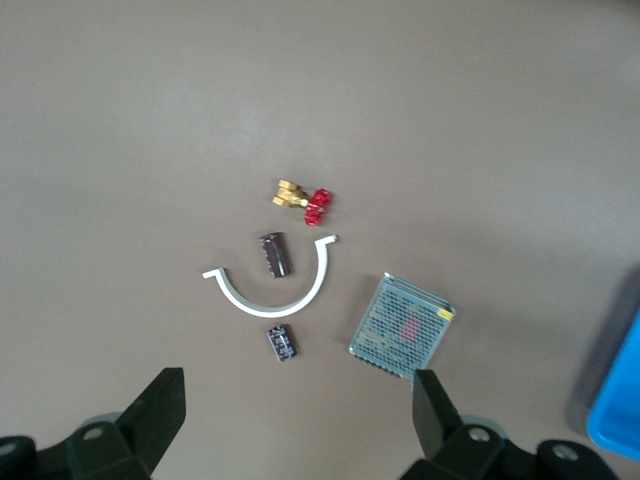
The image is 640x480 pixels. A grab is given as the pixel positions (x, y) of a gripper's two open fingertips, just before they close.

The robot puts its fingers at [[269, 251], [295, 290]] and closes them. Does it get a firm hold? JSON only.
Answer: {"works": false, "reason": "finger_hits_object"}

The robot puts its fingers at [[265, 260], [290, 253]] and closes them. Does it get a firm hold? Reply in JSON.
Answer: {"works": true}

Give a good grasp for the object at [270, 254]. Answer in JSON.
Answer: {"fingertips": [[263, 258], [291, 250]]}

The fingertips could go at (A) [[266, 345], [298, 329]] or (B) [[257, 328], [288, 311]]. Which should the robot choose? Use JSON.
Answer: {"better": "A", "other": "slips"}

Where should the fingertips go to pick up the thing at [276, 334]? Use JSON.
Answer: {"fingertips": [[269, 344], [297, 332]]}

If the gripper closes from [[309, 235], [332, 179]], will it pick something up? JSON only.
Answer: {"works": true}

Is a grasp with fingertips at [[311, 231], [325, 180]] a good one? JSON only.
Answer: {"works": true}

